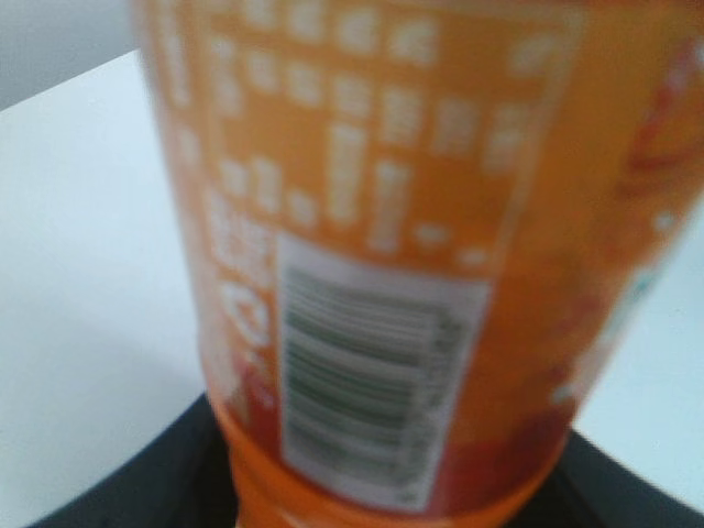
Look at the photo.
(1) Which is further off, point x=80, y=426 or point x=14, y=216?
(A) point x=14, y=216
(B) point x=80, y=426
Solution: A
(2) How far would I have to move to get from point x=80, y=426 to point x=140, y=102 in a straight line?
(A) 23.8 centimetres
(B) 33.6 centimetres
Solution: A
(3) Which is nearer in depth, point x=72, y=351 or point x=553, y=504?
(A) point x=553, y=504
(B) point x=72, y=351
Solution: A
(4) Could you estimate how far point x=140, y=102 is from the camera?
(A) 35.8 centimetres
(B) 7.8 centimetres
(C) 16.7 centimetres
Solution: A
